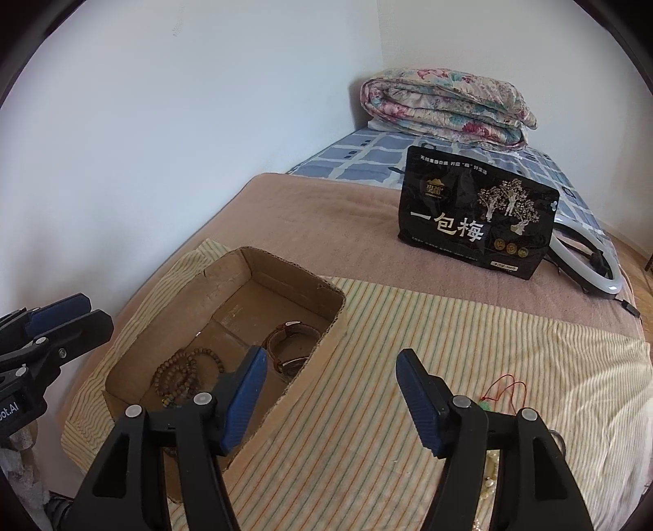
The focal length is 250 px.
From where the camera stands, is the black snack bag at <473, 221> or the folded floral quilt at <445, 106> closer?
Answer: The black snack bag.
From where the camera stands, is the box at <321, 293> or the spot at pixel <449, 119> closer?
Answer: The box at <321, 293>.
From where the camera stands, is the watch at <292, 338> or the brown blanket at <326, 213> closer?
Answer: The watch.
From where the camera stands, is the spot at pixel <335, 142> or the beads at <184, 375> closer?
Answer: The beads at <184, 375>.
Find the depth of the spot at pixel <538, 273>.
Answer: Around 30.7 cm.
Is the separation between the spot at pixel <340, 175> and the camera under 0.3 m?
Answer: No.
